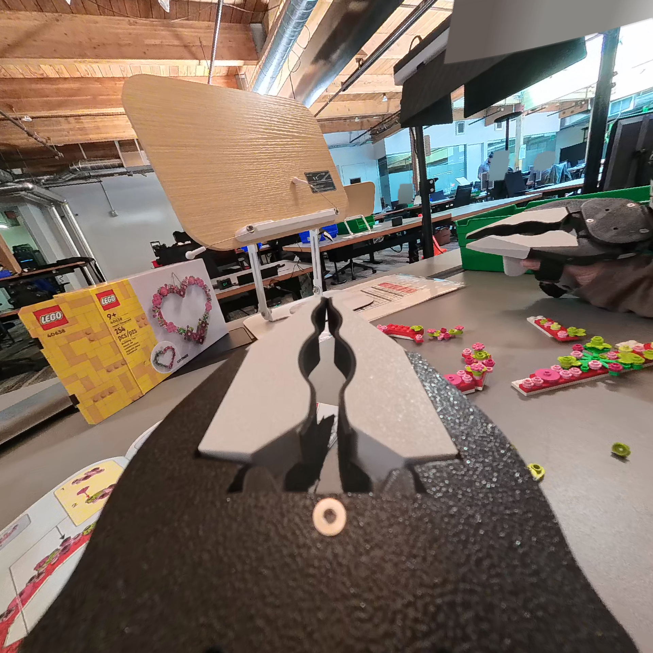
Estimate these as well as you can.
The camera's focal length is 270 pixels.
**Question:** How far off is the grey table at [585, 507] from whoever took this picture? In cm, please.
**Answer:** 14.1

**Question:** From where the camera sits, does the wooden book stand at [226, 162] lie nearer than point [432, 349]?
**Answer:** no

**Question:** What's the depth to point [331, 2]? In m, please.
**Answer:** 2.769

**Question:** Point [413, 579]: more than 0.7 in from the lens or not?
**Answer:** yes

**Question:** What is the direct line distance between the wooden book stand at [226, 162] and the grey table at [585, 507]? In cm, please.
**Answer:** 51.3

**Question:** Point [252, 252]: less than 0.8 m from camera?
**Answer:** yes

